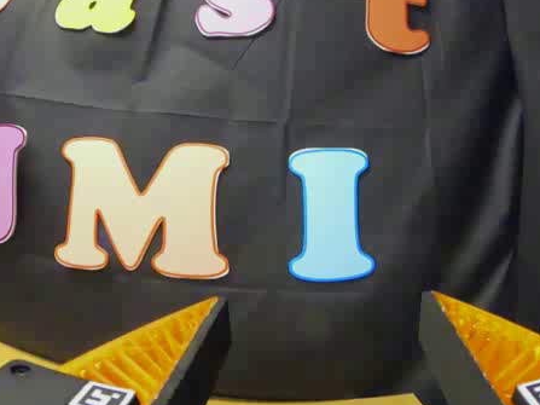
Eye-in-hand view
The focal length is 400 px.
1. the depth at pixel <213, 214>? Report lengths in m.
0.803 m
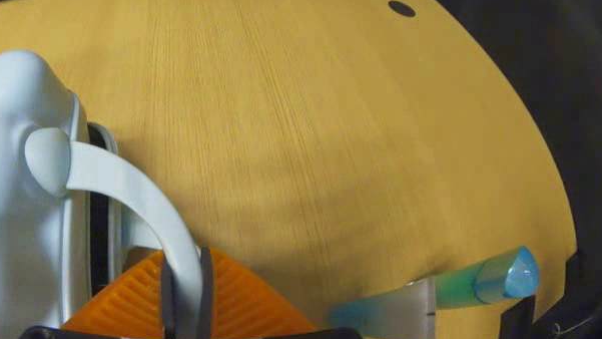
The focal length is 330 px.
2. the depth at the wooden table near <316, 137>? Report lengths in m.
0.363 m
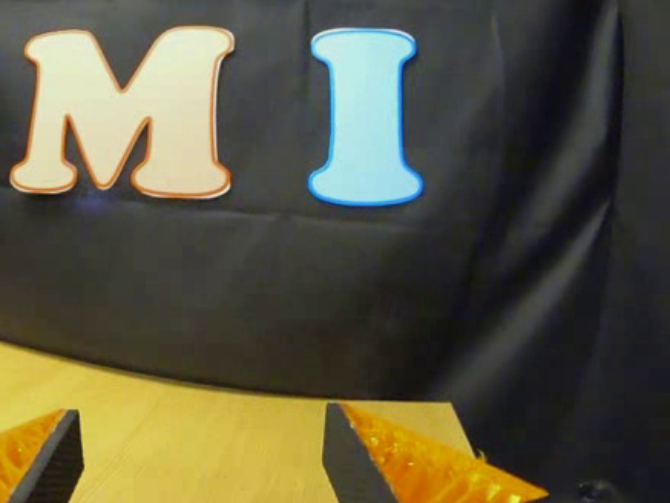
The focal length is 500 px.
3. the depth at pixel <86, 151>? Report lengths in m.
0.720 m
